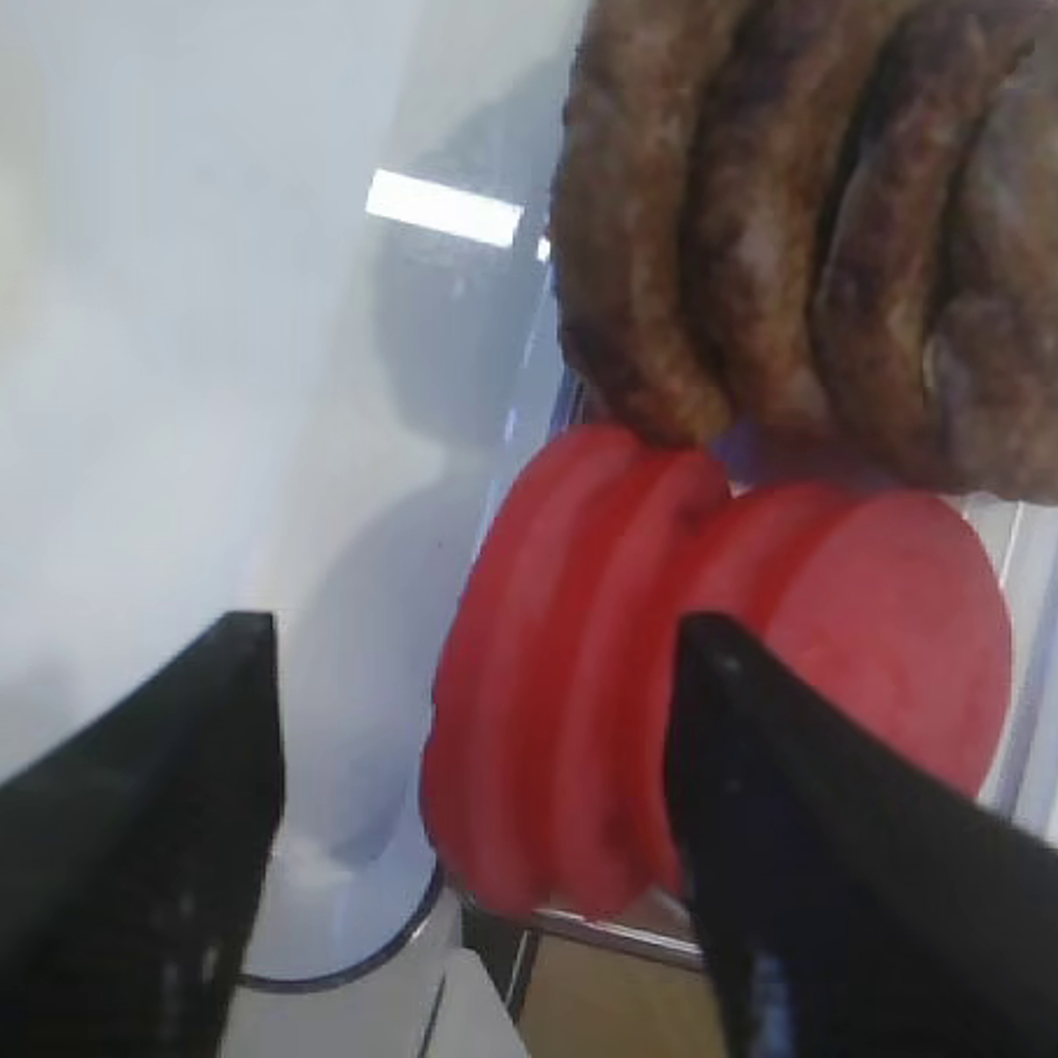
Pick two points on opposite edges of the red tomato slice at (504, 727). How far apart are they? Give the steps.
True size ≈ 7.3 cm
Edge pixels: (470, 891), (567, 433)
Apparent size = √((567 − 470)² + (891 − 433)²) = 468 px
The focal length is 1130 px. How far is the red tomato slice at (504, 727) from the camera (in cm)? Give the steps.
Depth = focal length × true size / apparent size = 1130 × 7.3 / 468 = 17.6 cm
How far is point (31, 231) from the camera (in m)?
0.240
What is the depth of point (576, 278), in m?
0.174
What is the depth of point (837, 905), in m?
0.072
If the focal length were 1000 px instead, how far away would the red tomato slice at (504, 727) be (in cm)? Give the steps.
Depth = focal length × true size / apparent size = 1000 × 7.3 / 468 = 15.6 cm
